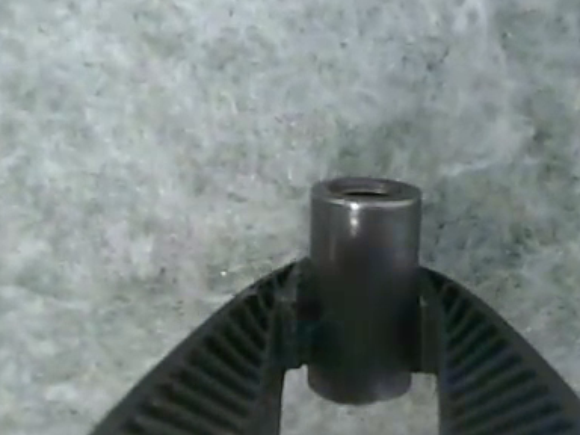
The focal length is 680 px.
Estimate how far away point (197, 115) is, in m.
0.132
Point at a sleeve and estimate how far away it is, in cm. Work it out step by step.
Pixel: (364, 228)
Edges: (311, 290), (419, 290)
Size in the image = 419 - 311 = 108 px
Real size ~ 1.9 cm
Depth = focal length * real size / size in the image = 680 * 1.9 / 108 = 12.0 cm
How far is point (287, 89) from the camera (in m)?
0.133
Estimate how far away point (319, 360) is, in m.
0.120
